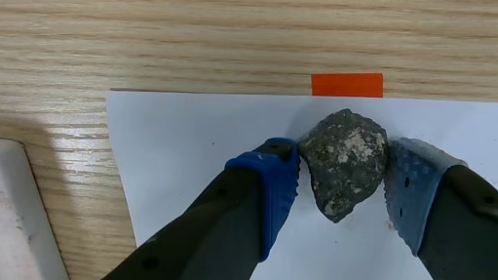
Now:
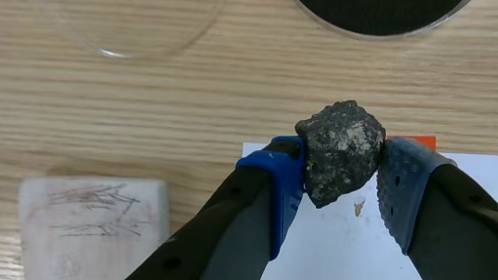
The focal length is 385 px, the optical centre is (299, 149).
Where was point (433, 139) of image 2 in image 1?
[379, 77]
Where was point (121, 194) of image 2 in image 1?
out of view
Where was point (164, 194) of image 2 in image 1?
[14, 161]
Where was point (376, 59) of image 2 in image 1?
out of view
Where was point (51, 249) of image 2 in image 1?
out of view
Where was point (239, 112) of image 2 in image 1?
[92, 43]
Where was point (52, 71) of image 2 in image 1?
out of view
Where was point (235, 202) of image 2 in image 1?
on the gripper
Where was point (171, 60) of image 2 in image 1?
out of view
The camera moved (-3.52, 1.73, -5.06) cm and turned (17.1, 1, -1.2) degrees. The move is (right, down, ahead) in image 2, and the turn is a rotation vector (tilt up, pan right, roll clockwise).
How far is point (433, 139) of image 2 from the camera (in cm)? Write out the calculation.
In image 1: (379, 77)
Lens distortion: small
With the camera's turn undone = (379, 77) rotated by (-17.1, -1, 1.2) degrees = (371, 195)
Shift in x = 371 − 433 = -62 px
Pixels from centre = 371 − 299 = 72 px
Depth = (focal length × move right − pixels from centre × move ahead) / shift = (385 × (-3.52) − 72 × (-5.06)) / (-62) = (-1355.2 − (-364.32)) / (-62) = -990.88 / (-62) = 16.0 cm
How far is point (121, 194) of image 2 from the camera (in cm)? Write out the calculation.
In image 1: out of view, so can't triangulate
Depth ≈ 15.6 cm
